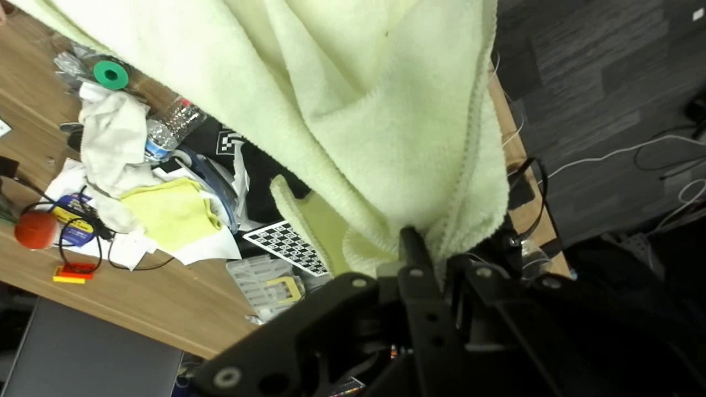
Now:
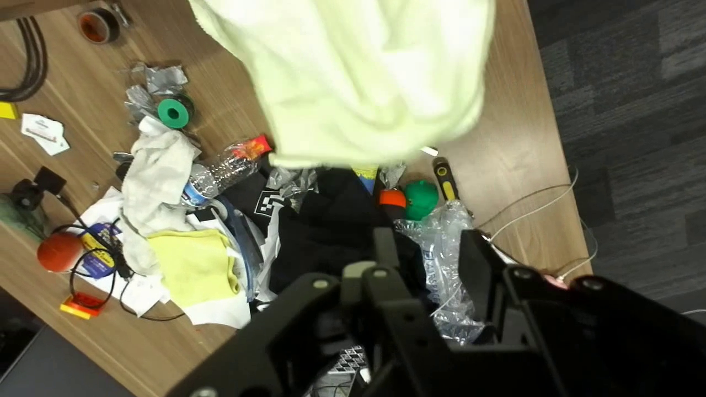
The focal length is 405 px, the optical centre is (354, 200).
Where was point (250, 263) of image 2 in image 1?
[226, 200]
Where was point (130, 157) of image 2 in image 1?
[79, 126]
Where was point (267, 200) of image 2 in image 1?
[226, 140]
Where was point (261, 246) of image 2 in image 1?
[232, 183]
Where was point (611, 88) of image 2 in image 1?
out of view
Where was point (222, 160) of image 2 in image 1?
[173, 111]
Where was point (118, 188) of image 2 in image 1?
[76, 159]
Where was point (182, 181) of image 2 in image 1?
[142, 139]
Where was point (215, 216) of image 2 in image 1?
[180, 165]
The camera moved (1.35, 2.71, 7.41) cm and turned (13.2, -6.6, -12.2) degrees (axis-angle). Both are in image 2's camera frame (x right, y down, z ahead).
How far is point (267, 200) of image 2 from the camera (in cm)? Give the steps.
Same point in image 1: (226, 140)
Lens distortion: small
With the camera's turn undone = (226, 140) rotated by (-13.2, 6.6, 12.2) degrees = (282, 214)
Disparity in x = 282 - 267 = 15 px
Pixels from centre = 282 - 354 = -72 px
Depth = (focal length * move right - pixels from centre * move ahead) / disparity = (405 * 1.35 - (-72) * 7.41) / 15 = (546.75 - (-533.52)) / 15 = 1080.27 / 15 = 72.0 cm
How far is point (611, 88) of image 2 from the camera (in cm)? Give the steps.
Same point in image 1: out of view, so can't triangulate
Estimated depth ≈ 130.5 cm
